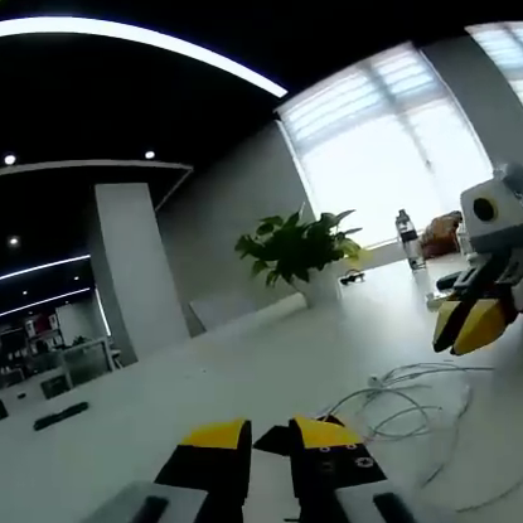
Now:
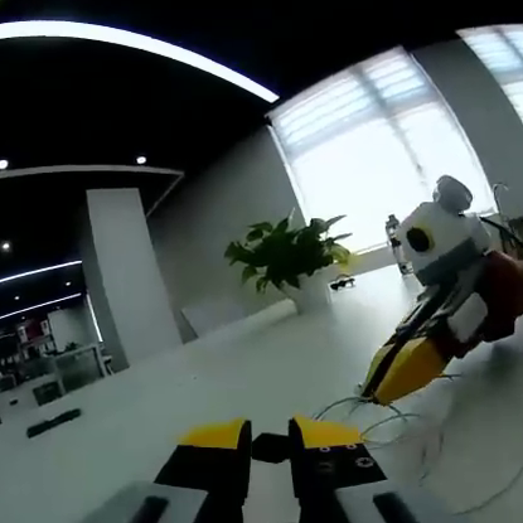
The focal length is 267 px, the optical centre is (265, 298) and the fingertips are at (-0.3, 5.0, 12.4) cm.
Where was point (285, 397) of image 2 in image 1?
[293, 393]
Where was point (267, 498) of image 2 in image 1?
[270, 496]
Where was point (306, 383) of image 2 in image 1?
[317, 377]
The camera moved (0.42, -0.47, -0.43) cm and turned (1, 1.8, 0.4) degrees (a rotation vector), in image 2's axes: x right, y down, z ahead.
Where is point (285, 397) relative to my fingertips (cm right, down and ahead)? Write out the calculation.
In image 1: (293, 393)
Lens distortion: small
With the camera's turn undone = (293, 393) rotated by (-1, -1.8, -0.4) degrees = (285, 398)
Parallax in y = 398 - 397 = 1 px, too small to triangulate
Depth: about 30.2 cm
Right of the camera: about 2.4 cm
Down from the camera: about 11.8 cm
Offset = (right, down, depth) - fingertips = (2.4, 11.8, 30.2) - (-0.3, 5.0, 12.4) = (2.7, 6.8, 17.8) cm
Is that point where the fingertips would close? no
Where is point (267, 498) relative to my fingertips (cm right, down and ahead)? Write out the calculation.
In image 1: (270, 496)
Lens distortion: too large to triangulate
Depth: about 14.0 cm
Right of the camera: about 0.1 cm
Down from the camera: about 13.2 cm
Offset = (right, down, depth) - fingertips = (0.1, 13.2, 14.0) - (-0.3, 5.0, 12.4) = (0.4, 8.2, 1.6) cm
Is that point where the fingertips would close? no
